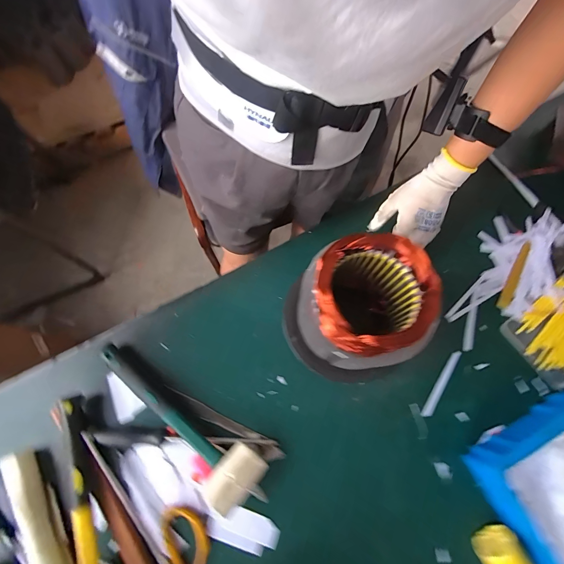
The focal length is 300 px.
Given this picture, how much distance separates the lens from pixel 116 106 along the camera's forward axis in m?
1.773

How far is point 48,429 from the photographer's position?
44.6cm

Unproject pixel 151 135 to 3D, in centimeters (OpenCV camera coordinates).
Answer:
(-39.7, -44.8, 91.0)

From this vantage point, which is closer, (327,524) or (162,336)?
(327,524)

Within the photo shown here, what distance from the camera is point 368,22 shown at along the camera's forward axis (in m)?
0.203

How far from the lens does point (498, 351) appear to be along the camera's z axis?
0.475 metres

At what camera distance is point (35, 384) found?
1.478 ft

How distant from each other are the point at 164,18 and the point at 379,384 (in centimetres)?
91.5

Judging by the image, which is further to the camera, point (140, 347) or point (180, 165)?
point (180, 165)

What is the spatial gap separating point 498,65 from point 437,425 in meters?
0.473

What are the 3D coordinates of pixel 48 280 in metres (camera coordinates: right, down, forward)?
(-1.126, -0.008, 1.439)

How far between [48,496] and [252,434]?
282 millimetres

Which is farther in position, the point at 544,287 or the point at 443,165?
the point at 544,287

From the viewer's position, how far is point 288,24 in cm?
20.0

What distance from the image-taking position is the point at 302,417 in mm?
439

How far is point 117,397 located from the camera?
441mm

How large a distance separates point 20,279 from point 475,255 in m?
1.755

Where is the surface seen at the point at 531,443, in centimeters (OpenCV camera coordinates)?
(30.5, 19.7, 36.4)

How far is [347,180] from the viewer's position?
1.569 feet

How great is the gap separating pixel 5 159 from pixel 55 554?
1.303 meters

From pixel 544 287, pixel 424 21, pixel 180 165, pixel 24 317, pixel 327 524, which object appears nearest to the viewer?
pixel 424 21

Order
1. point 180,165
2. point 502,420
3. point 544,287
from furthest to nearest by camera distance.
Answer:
1. point 180,165
2. point 544,287
3. point 502,420

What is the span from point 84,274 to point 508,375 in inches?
69.93
